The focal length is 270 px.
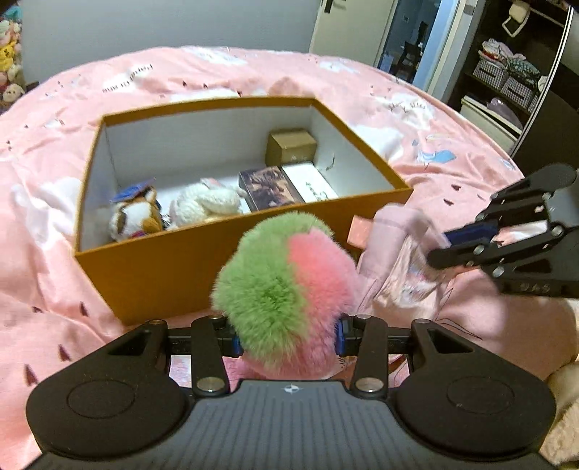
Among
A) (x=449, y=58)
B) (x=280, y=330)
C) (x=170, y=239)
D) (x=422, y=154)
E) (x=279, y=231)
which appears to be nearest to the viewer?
(x=280, y=330)

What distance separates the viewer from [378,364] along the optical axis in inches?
2.73

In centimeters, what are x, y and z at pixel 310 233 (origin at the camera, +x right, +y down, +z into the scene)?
(1.0, -0.4, 13.4)

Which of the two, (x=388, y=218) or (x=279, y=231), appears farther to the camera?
(x=388, y=218)

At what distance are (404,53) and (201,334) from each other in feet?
17.034

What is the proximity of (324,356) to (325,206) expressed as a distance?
12.7cm

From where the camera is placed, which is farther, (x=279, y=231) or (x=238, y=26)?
(x=238, y=26)

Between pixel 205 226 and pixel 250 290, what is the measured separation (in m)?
0.080

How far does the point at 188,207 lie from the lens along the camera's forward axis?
23.5 cm

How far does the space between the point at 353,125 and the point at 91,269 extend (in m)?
0.425

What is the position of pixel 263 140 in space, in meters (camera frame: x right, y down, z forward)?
(-0.041, -0.150, 0.378)

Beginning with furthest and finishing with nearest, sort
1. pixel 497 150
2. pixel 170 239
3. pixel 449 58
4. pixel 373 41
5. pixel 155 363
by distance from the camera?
pixel 373 41 > pixel 449 58 > pixel 497 150 > pixel 170 239 > pixel 155 363

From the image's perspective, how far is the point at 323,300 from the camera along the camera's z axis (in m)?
0.111

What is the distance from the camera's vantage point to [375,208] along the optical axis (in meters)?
0.242

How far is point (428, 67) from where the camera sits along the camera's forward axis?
253.0 cm

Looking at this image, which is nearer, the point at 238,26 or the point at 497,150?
the point at 497,150

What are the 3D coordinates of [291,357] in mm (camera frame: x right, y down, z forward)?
(0, 46, 101)

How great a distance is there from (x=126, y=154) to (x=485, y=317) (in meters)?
0.451

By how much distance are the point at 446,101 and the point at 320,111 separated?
213.2 cm

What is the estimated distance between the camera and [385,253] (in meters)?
0.187

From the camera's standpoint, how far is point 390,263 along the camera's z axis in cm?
18.5

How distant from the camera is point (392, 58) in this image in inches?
147.74

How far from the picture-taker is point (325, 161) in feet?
1.219
